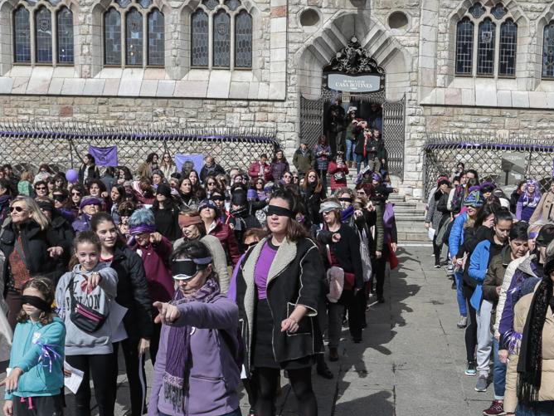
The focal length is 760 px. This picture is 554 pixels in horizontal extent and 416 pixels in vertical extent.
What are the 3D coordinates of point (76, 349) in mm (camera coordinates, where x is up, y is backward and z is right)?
(-984, -5163, -1391)

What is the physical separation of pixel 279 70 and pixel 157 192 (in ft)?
40.9

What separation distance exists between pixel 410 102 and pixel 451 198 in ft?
25.7

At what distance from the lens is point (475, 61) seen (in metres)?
22.3

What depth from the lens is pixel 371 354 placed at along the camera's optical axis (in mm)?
8651

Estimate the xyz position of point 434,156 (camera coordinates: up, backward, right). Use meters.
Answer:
(1.37, -20.91, 4.24)

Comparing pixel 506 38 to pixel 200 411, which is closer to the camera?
pixel 200 411

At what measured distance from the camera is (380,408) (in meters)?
6.76

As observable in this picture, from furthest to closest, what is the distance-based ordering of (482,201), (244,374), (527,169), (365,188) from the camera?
1. (527,169)
2. (365,188)
3. (482,201)
4. (244,374)

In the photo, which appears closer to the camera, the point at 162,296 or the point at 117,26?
the point at 162,296

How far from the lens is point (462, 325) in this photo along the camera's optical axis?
10040 millimetres

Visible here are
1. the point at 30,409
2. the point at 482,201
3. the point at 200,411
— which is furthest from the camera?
the point at 482,201

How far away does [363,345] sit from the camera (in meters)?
9.07

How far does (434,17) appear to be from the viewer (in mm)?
21709

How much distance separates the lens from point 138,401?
5947 mm

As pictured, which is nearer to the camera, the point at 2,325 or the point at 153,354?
the point at 2,325

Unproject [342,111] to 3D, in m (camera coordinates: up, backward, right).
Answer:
(2.96, -23.92, 2.00)

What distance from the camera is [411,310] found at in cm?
1089

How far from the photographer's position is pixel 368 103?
24689mm

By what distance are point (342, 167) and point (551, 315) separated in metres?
15.7

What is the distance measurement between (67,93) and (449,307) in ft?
45.5

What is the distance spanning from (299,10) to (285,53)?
48.2 inches

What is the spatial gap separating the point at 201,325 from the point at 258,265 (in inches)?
65.9
